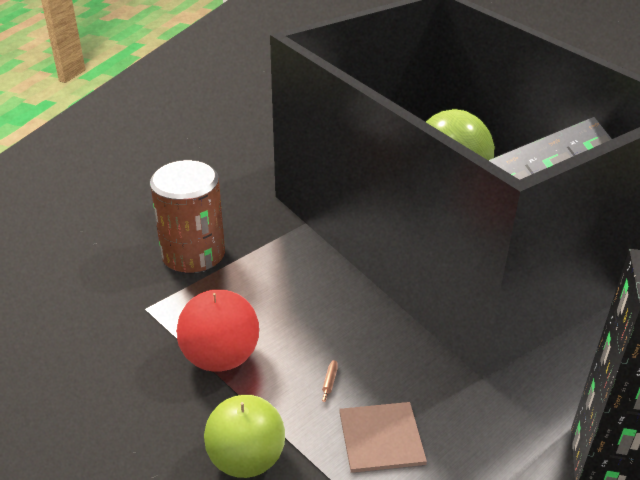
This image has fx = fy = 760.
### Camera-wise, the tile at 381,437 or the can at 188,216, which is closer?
the tile

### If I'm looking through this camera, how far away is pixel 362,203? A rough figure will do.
82 cm

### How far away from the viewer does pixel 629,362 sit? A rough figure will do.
55 cm

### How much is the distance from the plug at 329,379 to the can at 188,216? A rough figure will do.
24 cm

